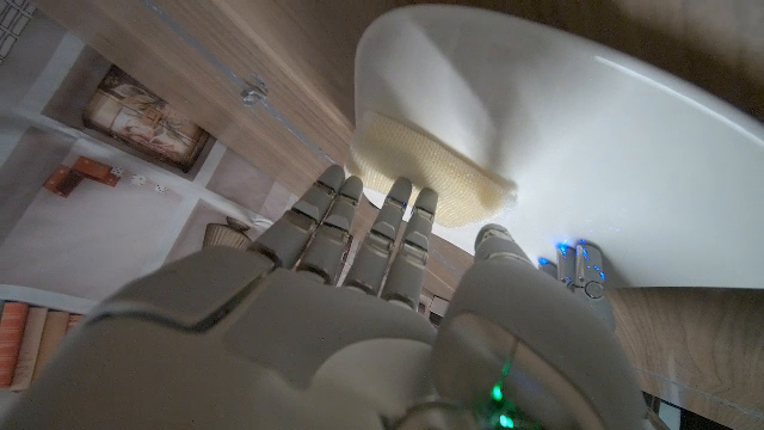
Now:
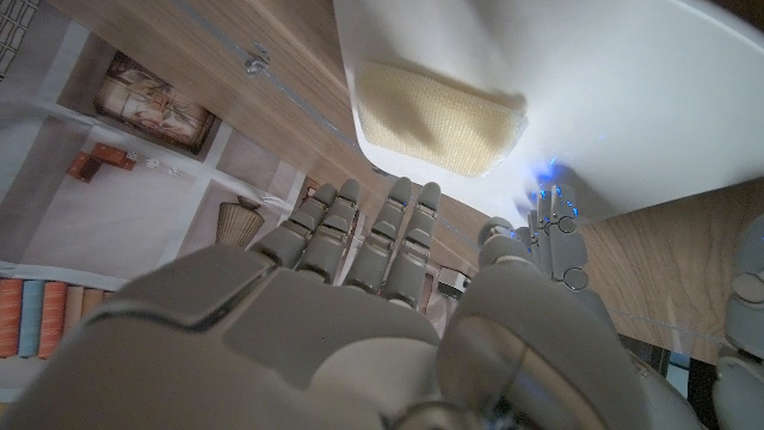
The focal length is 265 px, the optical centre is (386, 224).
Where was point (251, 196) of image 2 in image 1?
[241, 217]
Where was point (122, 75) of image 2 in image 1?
[115, 89]
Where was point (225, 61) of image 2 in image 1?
[221, 87]
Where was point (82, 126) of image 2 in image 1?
[67, 138]
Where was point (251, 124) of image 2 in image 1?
[246, 146]
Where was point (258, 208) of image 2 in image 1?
[247, 230]
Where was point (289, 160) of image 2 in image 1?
[283, 183]
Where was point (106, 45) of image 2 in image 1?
[101, 59]
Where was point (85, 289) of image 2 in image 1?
[49, 311]
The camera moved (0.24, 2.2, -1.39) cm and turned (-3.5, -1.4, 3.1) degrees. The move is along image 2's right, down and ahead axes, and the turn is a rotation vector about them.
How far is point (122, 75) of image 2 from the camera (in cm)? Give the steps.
In image 1: (115, 89)
Lens distortion: small, but non-square pixels can throw off triangulation
Depth: about 38.4 cm
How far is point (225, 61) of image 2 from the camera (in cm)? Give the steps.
In image 1: (221, 87)
Lens distortion: small, but non-square pixels can throw off triangulation
Depth: about 27.2 cm
